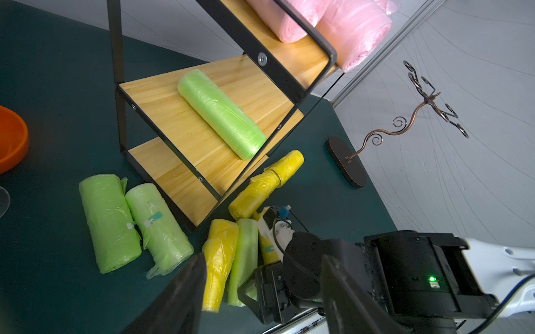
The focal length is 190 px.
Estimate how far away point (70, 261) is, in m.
0.269
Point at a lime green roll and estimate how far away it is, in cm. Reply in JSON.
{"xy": [240, 132], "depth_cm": 26.2}
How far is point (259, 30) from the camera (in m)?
0.130
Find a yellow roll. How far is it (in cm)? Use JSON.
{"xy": [220, 245], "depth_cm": 32.7}
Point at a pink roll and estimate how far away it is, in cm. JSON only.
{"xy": [354, 24], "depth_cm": 14.8}
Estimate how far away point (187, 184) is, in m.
0.394
